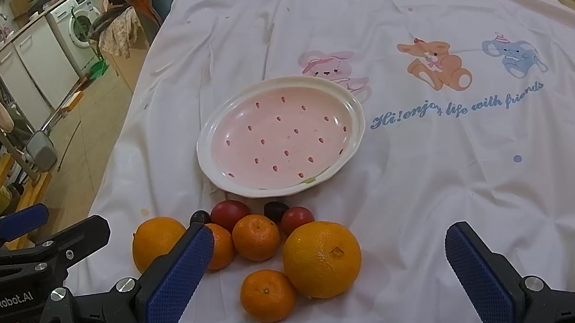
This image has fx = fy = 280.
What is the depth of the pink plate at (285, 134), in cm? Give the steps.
Physical size ≈ 19.6 cm
Opposite edges: (197, 147), (364, 125)
Size in pixels = √((364 - 197)² + (147 - 125)²) = 168 px
Distance = focal length × physical size / size in pixels = 280 × 19.6 / 168 = 32.7 cm
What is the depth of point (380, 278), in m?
0.205
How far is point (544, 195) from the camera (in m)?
0.233
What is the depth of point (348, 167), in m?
0.300
